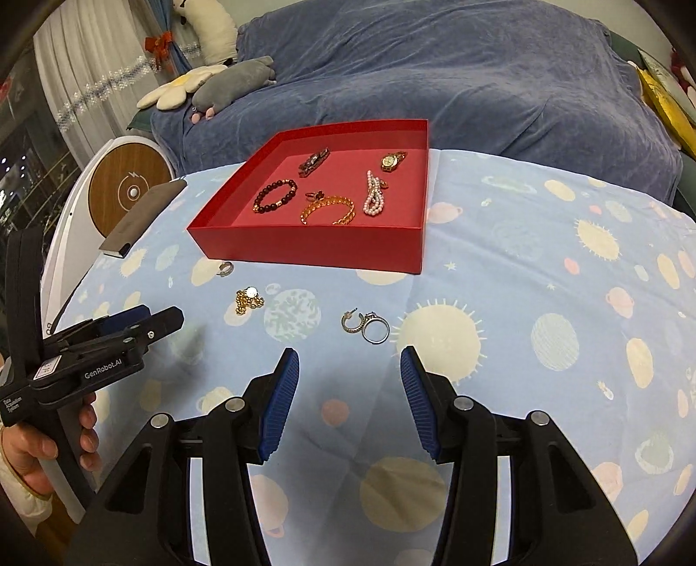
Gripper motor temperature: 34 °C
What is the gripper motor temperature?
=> 34 °C
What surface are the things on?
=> They are on a table covered with a light blue patterned cloth.
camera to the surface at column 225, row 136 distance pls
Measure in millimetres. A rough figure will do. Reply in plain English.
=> The surface at column 225, row 136 appears at a camera distance of 849 millimeters.
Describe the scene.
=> A red open box holding several pieces of jewelry sits on a table covered with a light blue patterned cloth, with a few more pieces lying in front of it. Black gripper jaws reach in from the bottom, and a hand holds another gripper at the left. Behind the table is a sofa draped in a blue-grey cover, with plush toys and cushions.
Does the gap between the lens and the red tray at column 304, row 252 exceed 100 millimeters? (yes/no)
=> Yes
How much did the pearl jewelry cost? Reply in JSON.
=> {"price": null, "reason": "The price can't be told from the photo."}
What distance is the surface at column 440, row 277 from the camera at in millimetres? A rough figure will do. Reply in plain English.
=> The surface at column 440, row 277 has a depth from the camera of 210 millimeters.
